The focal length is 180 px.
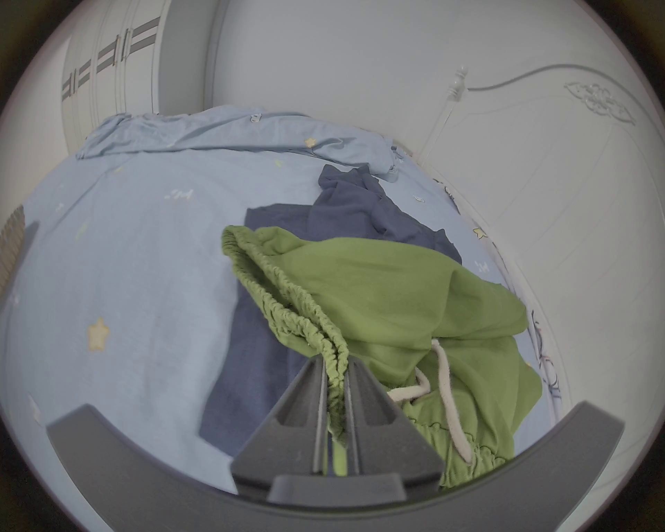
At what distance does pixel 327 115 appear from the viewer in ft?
3.448

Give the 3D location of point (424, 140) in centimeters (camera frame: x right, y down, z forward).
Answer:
(48.1, -65.6, 75.3)

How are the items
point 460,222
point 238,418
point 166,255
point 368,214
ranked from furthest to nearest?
point 460,222 > point 368,214 > point 166,255 > point 238,418

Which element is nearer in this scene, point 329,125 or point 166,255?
point 166,255

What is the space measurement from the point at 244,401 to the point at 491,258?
55.9 centimetres

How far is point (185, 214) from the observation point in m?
0.207

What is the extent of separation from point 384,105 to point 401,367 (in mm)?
1516

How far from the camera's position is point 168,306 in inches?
5.27

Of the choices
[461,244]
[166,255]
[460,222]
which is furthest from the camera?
[460,222]

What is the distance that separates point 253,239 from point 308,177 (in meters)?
0.271

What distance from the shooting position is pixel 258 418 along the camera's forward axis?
99 millimetres

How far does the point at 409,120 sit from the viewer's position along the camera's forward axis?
101.0 centimetres

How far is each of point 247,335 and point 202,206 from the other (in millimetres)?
209

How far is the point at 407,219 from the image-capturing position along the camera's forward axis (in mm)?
305

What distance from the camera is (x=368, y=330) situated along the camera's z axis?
4.60 inches

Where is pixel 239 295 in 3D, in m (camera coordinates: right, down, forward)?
(-0.089, 0.028, 0.161)

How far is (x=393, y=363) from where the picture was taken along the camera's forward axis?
0.115 meters

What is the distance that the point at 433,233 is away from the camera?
1.026ft

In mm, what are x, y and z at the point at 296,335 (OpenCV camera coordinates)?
(-24, 45, 114)

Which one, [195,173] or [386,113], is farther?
[386,113]

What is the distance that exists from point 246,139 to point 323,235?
387 millimetres

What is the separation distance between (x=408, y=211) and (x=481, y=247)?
230mm

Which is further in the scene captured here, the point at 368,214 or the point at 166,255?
the point at 368,214
